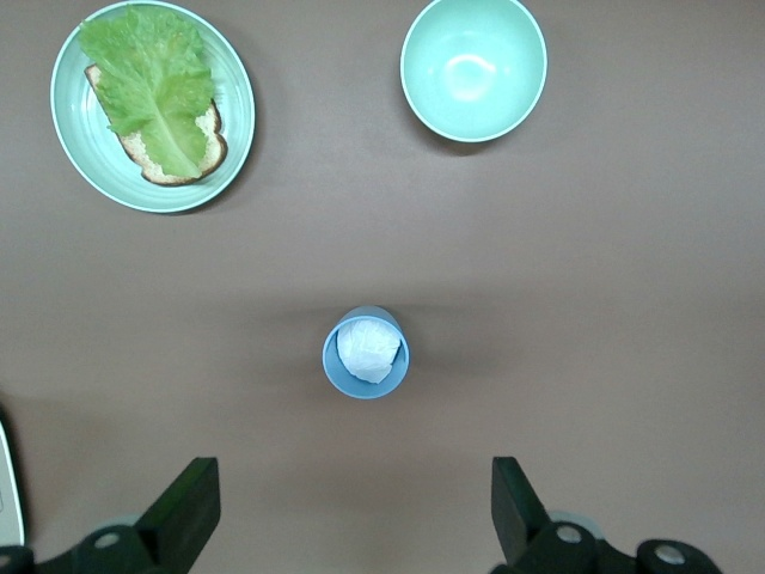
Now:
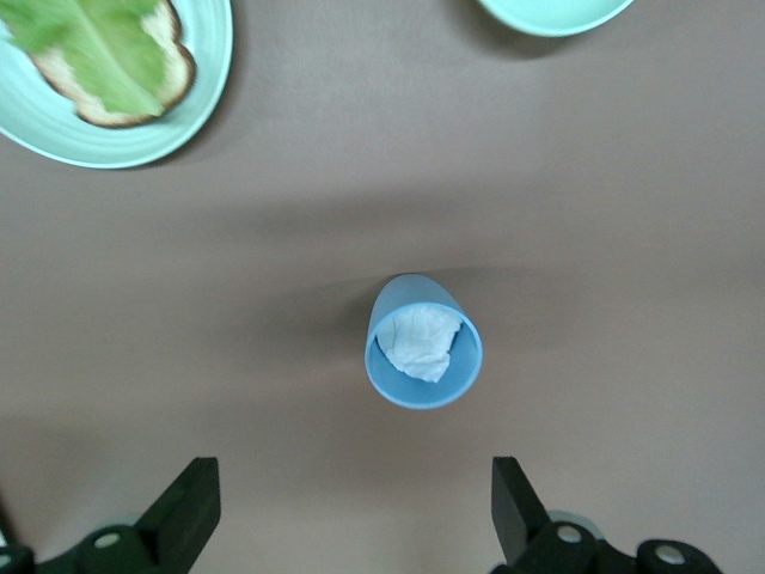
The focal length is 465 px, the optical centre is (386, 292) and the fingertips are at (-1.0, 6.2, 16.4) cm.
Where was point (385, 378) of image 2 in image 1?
[339, 377]
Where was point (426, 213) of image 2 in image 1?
[384, 260]
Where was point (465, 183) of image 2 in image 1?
[414, 240]
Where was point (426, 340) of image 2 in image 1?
[376, 353]
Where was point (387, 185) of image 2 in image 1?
[356, 238]
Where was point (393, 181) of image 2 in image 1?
[361, 235]
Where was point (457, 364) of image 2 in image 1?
[394, 371]
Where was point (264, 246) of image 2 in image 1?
[262, 278]
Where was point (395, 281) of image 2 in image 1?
[356, 309]
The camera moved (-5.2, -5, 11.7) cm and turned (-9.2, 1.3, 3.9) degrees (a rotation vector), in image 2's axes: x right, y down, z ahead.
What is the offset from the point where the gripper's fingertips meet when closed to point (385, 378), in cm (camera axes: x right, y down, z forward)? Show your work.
In image 1: (339, 377)
Lens distortion: small
With the camera's turn undone = (339, 377) rotated by (9.2, -1.3, -3.9) degrees = (332, 305)
Shift in y = 305 - 378 = -73 px
Pixels from centre = 305 - 292 = 13 px
Depth = (focal length * move down - pixels from centre * move ahead) / shift = (465 * (-5) - 13 * 11.7) / (-73) = (-2325 - 152.1) / (-73) = -2477.1 / (-73) = 33.9 cm
Right of the camera = (x - centre x) * depth / focal length = (385 - 386) * 33.9 / 465 = -0.1 cm
Down from the camera = (y - centre y) * depth / focal length = (378 - 292) * 33.9 / 465 = 6.3 cm
Offset = (right, down, depth) - fingertips = (-0.1, 6.3, 33.9) - (-1.0, 6.2, 16.4) = (0.9, 0.1, 17.5) cm
Between the fingers? no
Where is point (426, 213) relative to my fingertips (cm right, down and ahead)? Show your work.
In image 1: (384, 260)
Lens distortion: small
With the camera's turn undone = (384, 260) rotated by (9.2, -1.3, -3.9) degrees = (368, 184)
Shift in x = 368 - 426 = -58 px
Pixels from centre = 368 - 386 = -18 px
Depth = (focal length * move right - pixels from centre * move ahead) / shift = (465 * (-5.2) - (-18) * 11.7) / (-58) = (-2418 - (-210.6)) / (-58) = -2207.4 / (-58) = 38.1 cm
Right of the camera = (x - centre x) * depth / focal length = (426 - 386) * 38.1 / 465 = 3.3 cm
Down from the camera = (y - centre y) * depth / focal length = (213 - 292) * 38.1 / 465 = -6.5 cm
Offset = (right, down, depth) - fingertips = (3.3, -6.5, 38.1) - (-1.0, 6.2, 16.4) = (4.3, -12.7, 21.7) cm
Between the fingers? no
